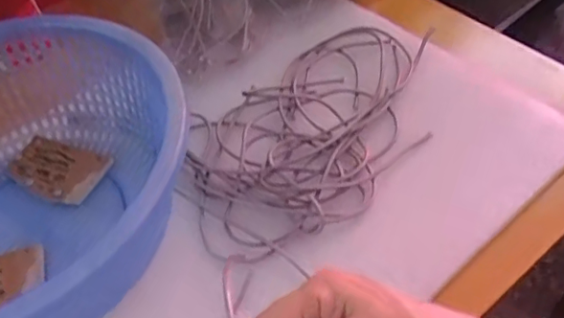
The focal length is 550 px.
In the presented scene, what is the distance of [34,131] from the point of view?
52.7 centimetres

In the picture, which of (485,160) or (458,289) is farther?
(485,160)

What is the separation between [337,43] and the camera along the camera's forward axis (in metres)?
0.567

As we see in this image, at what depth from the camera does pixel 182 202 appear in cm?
46.0

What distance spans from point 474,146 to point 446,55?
0.109 meters

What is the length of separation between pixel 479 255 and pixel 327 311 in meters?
0.192

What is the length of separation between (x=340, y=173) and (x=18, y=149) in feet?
1.003

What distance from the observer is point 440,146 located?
484mm

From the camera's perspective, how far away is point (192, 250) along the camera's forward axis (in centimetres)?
43.4

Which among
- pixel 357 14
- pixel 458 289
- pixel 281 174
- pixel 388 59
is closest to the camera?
pixel 458 289

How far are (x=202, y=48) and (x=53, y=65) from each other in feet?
0.492

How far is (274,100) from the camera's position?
512mm

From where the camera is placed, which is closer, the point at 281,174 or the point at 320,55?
the point at 281,174

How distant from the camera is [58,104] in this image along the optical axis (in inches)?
20.42

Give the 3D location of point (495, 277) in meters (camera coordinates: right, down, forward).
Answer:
(0.157, 0.087, 0.408)

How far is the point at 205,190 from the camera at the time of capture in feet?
1.520

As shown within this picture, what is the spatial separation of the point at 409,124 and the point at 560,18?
0.904 meters

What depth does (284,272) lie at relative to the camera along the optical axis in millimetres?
411

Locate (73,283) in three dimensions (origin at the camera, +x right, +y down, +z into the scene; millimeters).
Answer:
(-124, 74, 329)

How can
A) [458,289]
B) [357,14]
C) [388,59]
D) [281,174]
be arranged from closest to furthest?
[458,289] < [281,174] < [388,59] < [357,14]

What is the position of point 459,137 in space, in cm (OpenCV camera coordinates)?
(15.5, -1.9, 48.4)

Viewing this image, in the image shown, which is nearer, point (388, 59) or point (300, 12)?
point (388, 59)

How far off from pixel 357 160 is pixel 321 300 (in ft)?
0.680
